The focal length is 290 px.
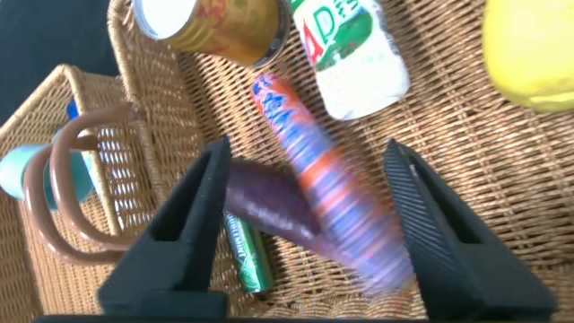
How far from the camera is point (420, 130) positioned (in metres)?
0.193

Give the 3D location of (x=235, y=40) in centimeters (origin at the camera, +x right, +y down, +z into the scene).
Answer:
(-3.3, -8.3, 19.4)

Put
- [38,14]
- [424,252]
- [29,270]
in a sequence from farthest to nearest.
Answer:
[29,270], [38,14], [424,252]

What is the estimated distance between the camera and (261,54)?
0.224 meters

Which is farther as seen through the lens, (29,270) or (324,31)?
(29,270)

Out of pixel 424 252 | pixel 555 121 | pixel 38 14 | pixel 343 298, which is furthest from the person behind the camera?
pixel 38 14

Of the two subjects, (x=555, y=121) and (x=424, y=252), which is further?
(x=555, y=121)

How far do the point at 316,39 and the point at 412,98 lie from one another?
0.077 m

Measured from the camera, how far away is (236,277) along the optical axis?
0.244m

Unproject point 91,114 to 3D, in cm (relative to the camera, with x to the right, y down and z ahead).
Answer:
(-14.2, -3.7, 21.2)

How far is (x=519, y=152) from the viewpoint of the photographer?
0.553 feet

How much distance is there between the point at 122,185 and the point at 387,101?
25.0 centimetres

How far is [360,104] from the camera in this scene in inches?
6.96

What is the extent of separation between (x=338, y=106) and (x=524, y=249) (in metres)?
0.139

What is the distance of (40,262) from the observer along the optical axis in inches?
19.11

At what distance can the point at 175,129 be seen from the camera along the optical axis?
0.253 metres

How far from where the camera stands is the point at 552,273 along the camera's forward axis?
0.526 ft

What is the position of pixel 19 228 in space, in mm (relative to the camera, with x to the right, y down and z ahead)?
(-458, 110, 497)

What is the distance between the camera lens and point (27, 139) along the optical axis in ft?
1.281

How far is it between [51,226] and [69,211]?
0.042m

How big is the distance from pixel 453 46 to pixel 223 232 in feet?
0.719

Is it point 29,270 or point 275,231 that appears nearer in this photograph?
point 275,231
